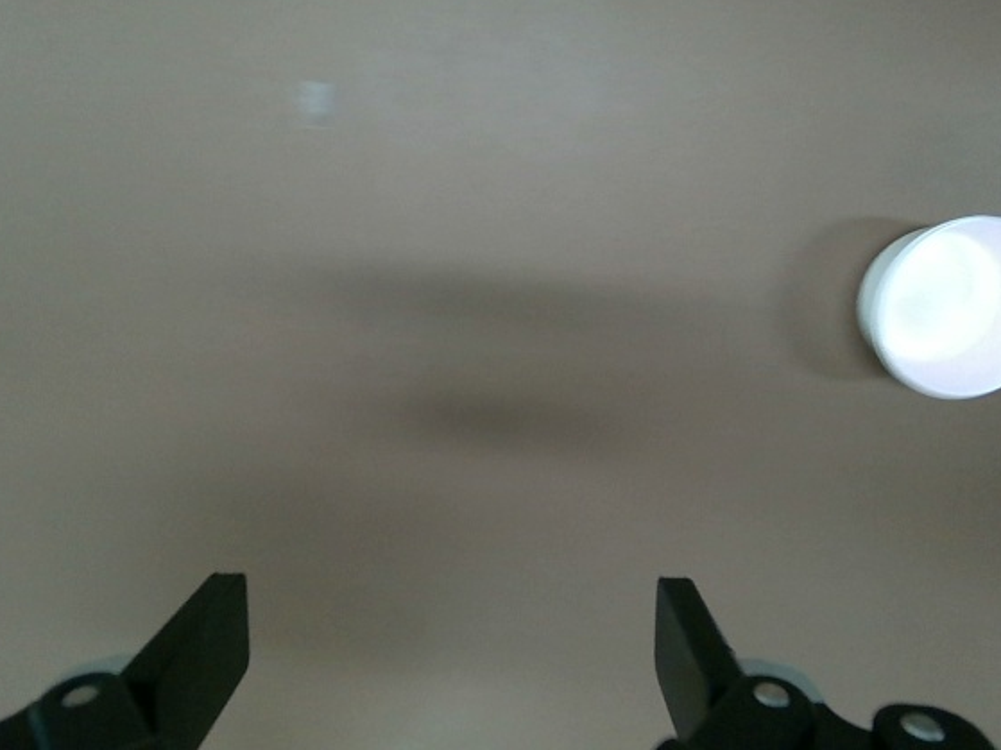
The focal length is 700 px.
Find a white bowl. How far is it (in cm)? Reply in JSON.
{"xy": [964, 298], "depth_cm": 47.8}
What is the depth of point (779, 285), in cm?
48.5
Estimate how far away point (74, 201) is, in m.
0.471
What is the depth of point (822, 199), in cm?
47.1
